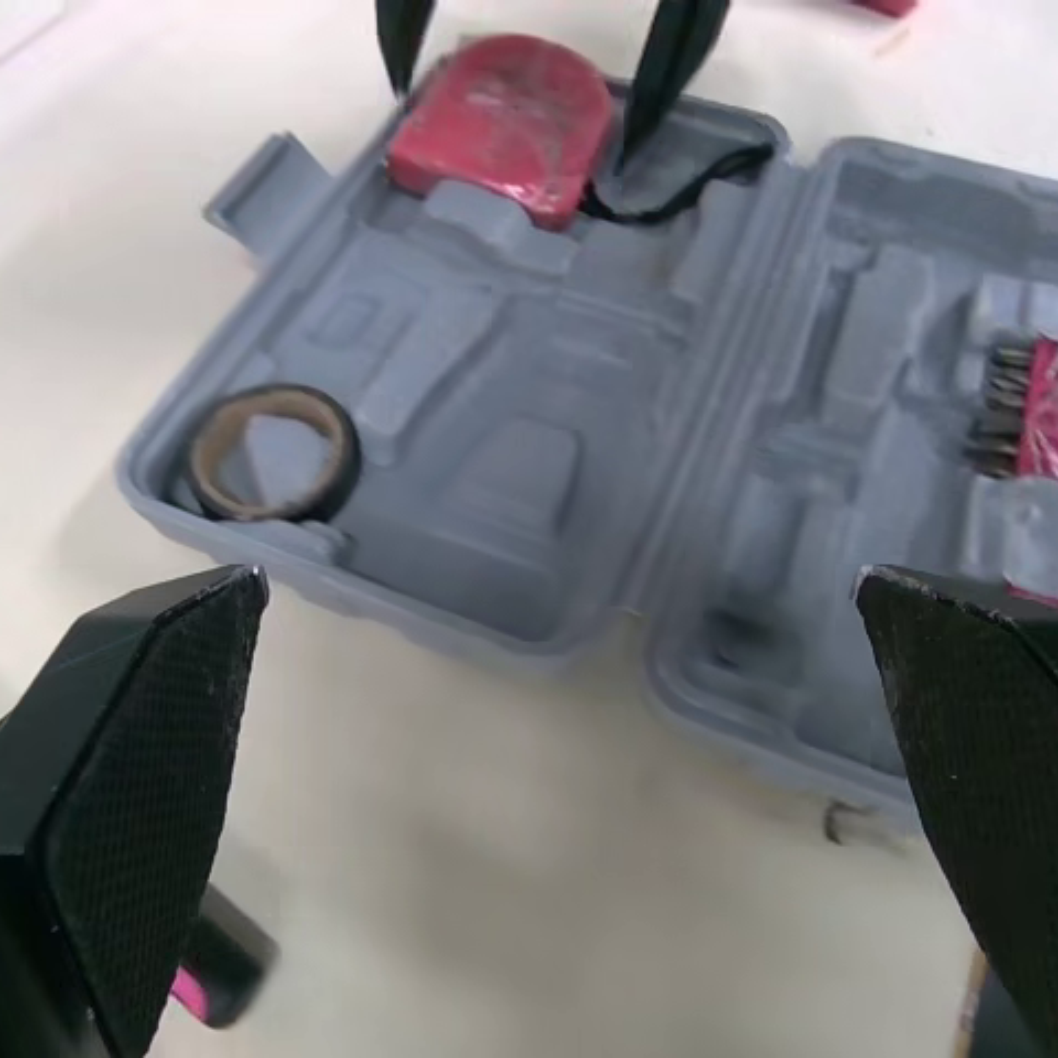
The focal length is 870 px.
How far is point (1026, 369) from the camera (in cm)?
22.3
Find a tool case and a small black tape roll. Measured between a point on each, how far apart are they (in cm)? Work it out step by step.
Tool case: pixel (706, 413), depth ≈ 21.6 cm
Small black tape roll: pixel (309, 406), depth ≈ 22.4 cm
Difference across the image ≈ 10.1 cm
Depth difference = 22.4 - 21.6 = 0.8 cm
Straight-line distance = √(difference across the image² + depth difference²) = √(10.1² + 0.8²) = 10.1 cm
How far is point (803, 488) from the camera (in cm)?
21.2
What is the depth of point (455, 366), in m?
0.24
